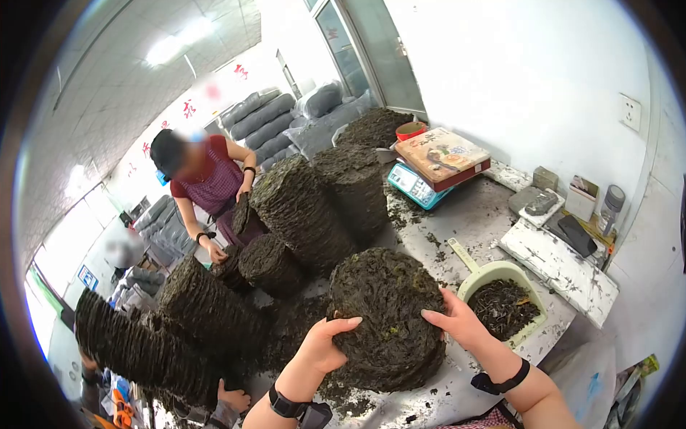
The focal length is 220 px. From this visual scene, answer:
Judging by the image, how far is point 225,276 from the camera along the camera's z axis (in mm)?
830

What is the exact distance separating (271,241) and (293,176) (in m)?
0.348

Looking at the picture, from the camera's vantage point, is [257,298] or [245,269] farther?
[257,298]

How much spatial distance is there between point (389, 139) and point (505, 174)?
0.688m

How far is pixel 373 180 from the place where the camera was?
2.146 feet

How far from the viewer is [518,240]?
1.779 feet

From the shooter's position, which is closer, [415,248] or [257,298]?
[415,248]

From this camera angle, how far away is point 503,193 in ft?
2.464

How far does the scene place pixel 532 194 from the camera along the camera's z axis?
62.4 cm

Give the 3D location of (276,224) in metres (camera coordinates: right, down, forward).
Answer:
(-0.186, 0.026, 0.602)

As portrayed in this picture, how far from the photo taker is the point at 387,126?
1267mm

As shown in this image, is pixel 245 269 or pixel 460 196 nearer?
pixel 245 269

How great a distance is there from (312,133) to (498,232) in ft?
5.035

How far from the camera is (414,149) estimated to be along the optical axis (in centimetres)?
92.7

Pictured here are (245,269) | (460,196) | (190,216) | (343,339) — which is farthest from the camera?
(190,216)

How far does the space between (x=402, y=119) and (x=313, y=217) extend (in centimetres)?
103.5

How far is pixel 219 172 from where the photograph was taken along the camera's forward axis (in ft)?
3.228

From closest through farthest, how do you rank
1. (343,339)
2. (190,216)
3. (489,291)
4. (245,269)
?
(343,339) < (489,291) < (245,269) < (190,216)

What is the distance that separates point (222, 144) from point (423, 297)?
1143 mm

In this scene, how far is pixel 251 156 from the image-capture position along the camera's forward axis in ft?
3.742

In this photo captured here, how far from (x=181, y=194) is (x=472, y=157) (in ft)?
4.405

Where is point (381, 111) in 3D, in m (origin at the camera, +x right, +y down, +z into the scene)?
(0.243, -0.673, 1.337)

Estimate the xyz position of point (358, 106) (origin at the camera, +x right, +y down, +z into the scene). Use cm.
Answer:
(12.1, -91.1, 172.7)
